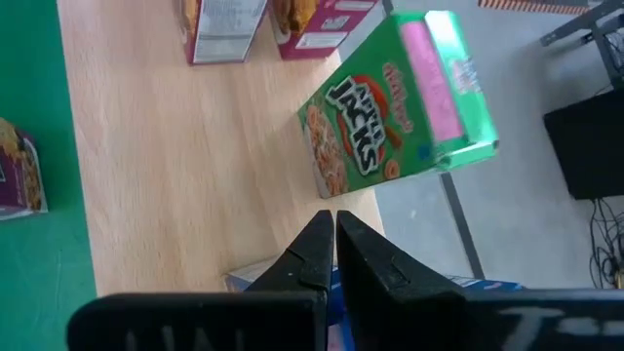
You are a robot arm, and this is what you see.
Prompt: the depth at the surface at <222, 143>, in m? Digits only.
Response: 0.220

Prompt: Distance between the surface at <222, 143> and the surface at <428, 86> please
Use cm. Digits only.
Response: 14.0

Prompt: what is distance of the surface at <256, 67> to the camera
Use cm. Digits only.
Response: 24.2

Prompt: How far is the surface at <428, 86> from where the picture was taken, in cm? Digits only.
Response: 13.7

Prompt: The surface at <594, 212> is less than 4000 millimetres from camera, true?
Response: Yes.

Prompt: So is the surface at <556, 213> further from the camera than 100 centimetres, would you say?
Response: Yes.

